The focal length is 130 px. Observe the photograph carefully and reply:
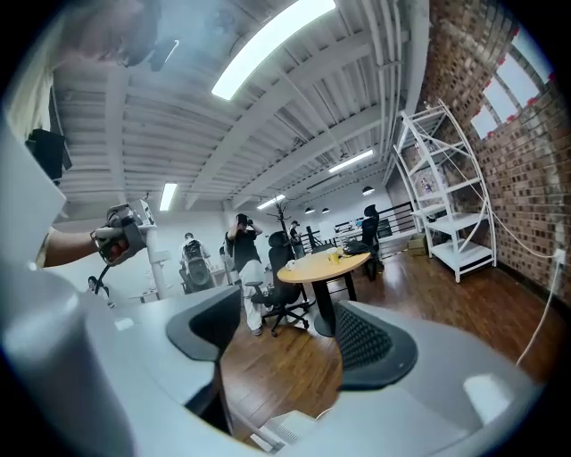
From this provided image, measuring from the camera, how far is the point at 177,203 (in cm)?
319.0

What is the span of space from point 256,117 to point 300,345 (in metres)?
2.75

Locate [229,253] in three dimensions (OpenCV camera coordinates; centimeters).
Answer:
(-73.6, 38.0, 165.8)

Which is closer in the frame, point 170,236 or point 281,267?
point 281,267

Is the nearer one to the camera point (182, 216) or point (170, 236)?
point (170, 236)

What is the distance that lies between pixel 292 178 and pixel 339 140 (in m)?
2.30

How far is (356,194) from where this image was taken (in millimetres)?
4373

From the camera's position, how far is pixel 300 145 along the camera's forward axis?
280.3cm

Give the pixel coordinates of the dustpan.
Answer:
(284, 431)

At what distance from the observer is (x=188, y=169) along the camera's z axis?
2302mm

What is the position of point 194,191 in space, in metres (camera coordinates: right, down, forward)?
(-2.107, -0.750, 2.720)

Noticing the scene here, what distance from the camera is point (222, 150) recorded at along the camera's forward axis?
2.02 metres

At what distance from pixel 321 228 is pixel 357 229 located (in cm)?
206.0

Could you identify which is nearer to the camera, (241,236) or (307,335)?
(307,335)

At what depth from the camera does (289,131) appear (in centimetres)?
229.2

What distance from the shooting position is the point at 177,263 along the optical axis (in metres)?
2.87

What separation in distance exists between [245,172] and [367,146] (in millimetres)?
3700

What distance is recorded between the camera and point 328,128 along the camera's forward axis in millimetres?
2413
